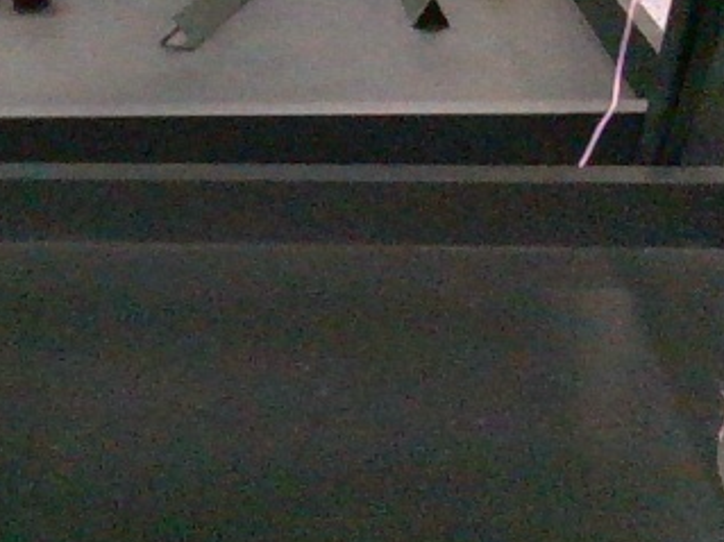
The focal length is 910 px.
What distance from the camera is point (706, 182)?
0.796m

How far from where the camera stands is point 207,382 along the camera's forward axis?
2.196 feet

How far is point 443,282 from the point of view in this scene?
77.8cm

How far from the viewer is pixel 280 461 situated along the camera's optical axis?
61.2cm

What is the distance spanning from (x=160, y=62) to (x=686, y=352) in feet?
2.313

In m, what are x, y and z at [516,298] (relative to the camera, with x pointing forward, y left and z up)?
(0.765, -0.126, -0.021)

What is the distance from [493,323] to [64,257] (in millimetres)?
375

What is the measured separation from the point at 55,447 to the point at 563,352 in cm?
38.3

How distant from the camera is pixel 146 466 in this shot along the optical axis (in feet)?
1.974

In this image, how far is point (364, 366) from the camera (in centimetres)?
69.1

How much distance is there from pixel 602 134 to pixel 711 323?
21.6 cm

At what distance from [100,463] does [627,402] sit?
1.224 feet

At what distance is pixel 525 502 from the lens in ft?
1.956

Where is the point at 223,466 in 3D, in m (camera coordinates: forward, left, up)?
(0.606, 0.093, -0.130)

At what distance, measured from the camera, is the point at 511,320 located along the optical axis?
741mm

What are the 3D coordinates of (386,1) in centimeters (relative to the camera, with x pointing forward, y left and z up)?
(127.8, -3.5, 38.6)

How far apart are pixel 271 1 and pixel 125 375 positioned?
0.765m

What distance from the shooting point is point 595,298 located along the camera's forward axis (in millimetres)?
770
